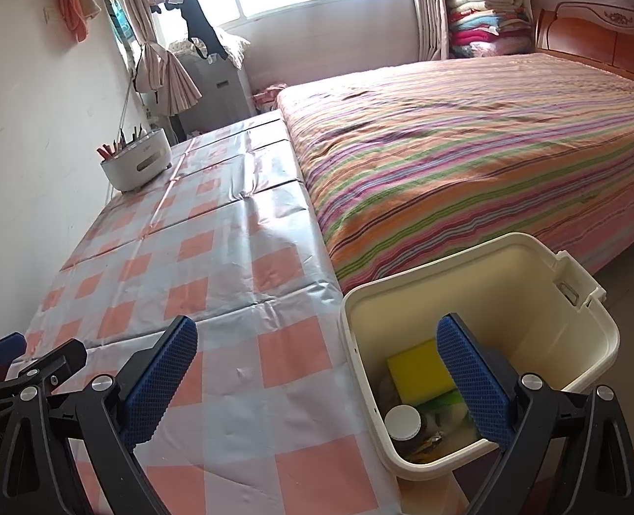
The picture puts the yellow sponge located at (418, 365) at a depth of 31.3 cm.
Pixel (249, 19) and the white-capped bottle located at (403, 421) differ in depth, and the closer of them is the white-capped bottle located at (403, 421).
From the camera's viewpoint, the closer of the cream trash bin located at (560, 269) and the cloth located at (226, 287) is the cream trash bin.
